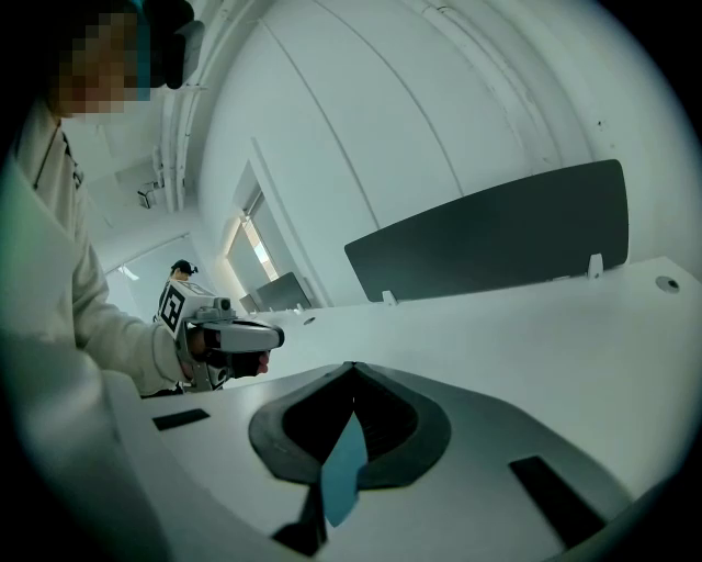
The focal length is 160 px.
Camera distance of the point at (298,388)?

approximately 0.071m

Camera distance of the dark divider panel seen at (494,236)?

approximately 0.306m

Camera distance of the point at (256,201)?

approximately 1.229m

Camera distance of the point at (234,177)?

approximately 0.961m

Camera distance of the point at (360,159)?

approximately 0.509m

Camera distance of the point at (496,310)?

approximately 0.311m

